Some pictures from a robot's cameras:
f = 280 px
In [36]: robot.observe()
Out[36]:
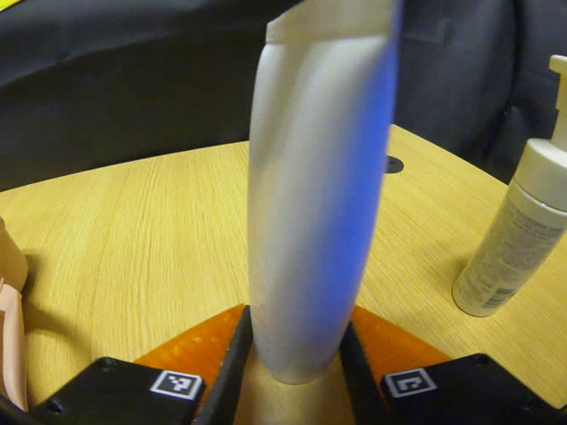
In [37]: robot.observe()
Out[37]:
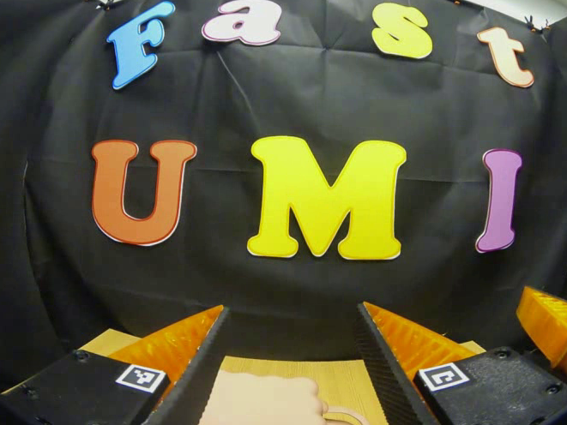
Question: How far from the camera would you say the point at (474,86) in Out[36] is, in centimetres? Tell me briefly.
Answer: 42.7 cm, roughly.

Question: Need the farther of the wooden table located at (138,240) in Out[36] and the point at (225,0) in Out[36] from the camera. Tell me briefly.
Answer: The point at (225,0) in Out[36] is the more distant one.

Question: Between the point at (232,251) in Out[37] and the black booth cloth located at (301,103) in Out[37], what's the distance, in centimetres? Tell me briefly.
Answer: 37.0 cm or so.

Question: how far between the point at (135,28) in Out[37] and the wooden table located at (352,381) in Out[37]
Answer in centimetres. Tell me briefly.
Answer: It comes to 114.6 cm.

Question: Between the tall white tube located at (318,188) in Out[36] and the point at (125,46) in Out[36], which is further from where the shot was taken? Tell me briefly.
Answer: Probably the point at (125,46) in Out[36].

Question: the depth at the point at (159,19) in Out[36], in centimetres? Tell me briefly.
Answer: 23.4 cm.

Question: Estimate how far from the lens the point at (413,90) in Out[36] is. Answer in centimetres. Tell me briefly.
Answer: Estimated at 41.9 cm.

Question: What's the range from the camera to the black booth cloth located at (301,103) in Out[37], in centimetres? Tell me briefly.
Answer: The black booth cloth located at (301,103) in Out[37] sits about 51.8 cm away.

